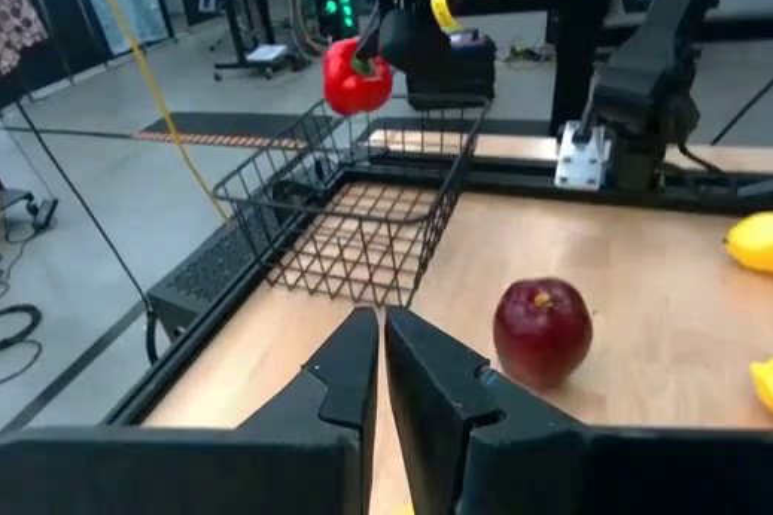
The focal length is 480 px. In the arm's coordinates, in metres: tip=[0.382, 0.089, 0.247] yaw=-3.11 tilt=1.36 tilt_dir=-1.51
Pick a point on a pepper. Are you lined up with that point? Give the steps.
Pepper: pixel (358, 75)
Where the gripper would land, going straight down: below the image
Error right in the image ≈ 0.005 m
Error up in the image ≈ 0.426 m
Image right, in the arm's axes = (cos(yaw), sin(yaw)) = (cos(-3.11), sin(-3.11)) = (-1.000, -0.032)
Image up, in the arm's axes = (-sin(yaw), cos(yaw)) = (0.032, -1.000)
Move = error right × image right + error up × image up = 0.005 × (-1.000, -0.032) + 0.426 × (0.032, -1.000) = (0.009, -0.426) m
New position = tip + move = (0.382, 0.089) + (0.009, -0.426) = (0.391, -0.337) m
Distance to move = √(0.009² + (-0.426)²) = 0.426 m
Lined up (within 0.02 m)? 0.426 ≥ 0.02, so no
